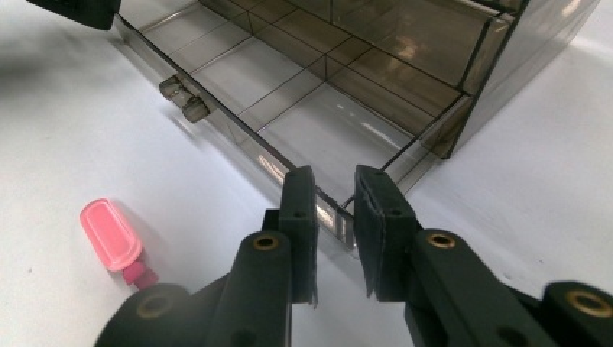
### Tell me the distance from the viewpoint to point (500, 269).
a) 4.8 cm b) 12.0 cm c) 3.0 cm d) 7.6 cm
b)

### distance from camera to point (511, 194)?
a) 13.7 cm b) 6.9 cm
a)

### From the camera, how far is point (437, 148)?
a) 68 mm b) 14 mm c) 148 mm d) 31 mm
c)

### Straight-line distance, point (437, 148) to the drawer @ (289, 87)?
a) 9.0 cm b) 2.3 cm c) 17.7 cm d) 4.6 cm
a)

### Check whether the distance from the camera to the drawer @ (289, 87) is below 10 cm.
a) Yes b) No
b)

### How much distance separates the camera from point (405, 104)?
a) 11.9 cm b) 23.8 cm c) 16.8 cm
c)

